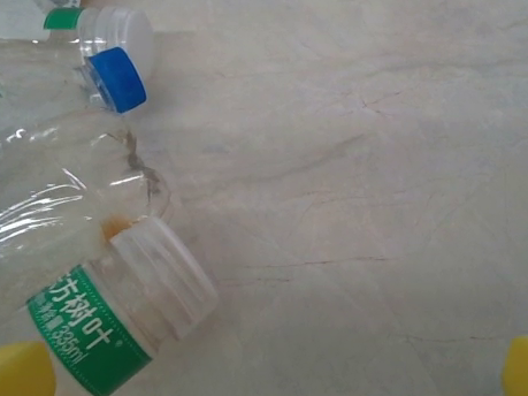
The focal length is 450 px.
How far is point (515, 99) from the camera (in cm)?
23.1
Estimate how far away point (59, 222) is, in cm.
21.0
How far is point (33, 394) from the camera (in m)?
0.087
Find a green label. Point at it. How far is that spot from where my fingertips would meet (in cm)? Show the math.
Where the fingertips would meet: at (276, 363), depth ≈ 9.3 cm
Green label: at (79, 326), depth ≈ 12.7 cm
Ahead = object depth - fingertip depth = 12.7 - 9.3 = 3.4 cm
Right of the fingertips ≈ -5.5 cm
Down from the fingertips ≈ 0.3 cm
Total distance = √(ahead² + right² + down²) = √(3.4² + (-5.5)² + 0.3²) = 6.5 cm
